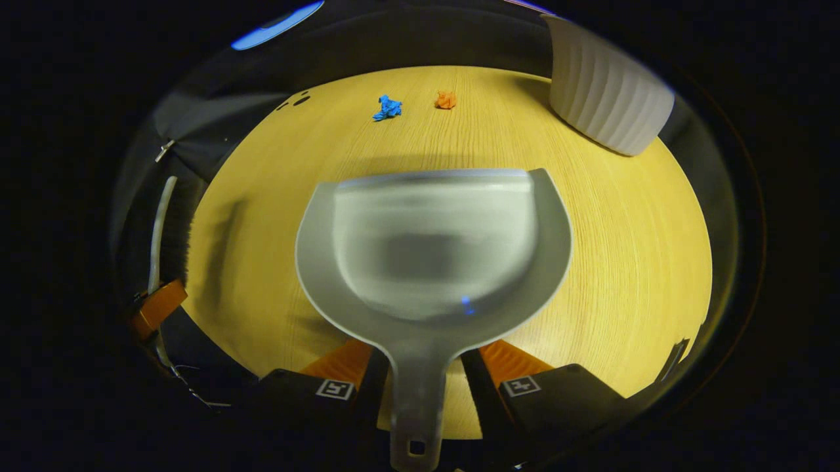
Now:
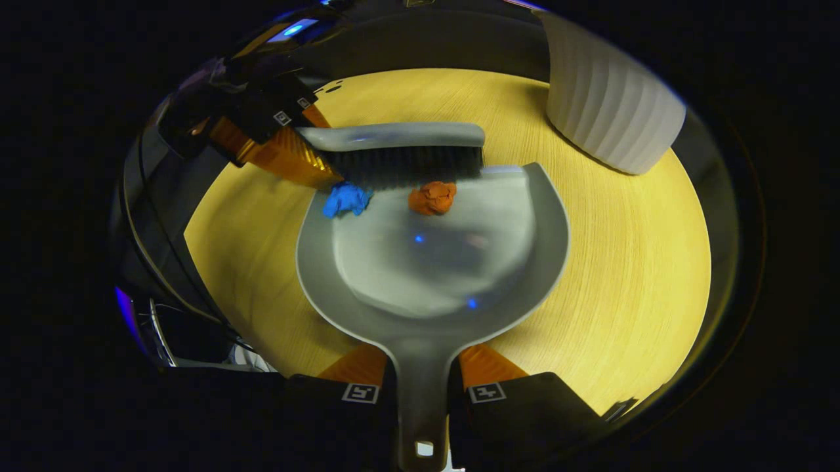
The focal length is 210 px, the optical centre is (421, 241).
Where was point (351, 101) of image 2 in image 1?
[333, 107]
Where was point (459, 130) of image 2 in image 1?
moved
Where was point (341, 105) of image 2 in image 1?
[323, 113]
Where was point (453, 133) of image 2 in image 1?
moved
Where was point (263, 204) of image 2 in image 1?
[267, 238]
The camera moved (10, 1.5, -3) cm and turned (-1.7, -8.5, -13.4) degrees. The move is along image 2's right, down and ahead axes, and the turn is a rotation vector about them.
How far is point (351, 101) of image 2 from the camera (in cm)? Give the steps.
Match in image 1: (333, 107)
Lens distortion: too large to triangulate
Depth ≈ 33.9 cm
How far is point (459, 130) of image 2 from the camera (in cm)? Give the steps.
Match in image 1: it moved, so can't triangulate
Depth ≈ 14.6 cm
